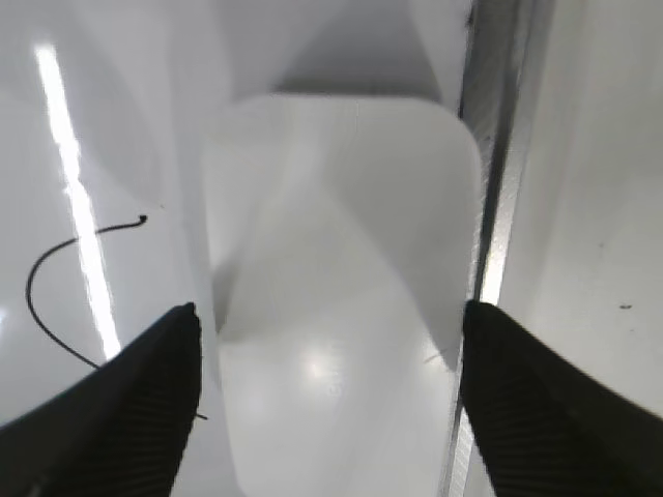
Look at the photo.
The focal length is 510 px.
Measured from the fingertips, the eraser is 1.6 centimeters away.
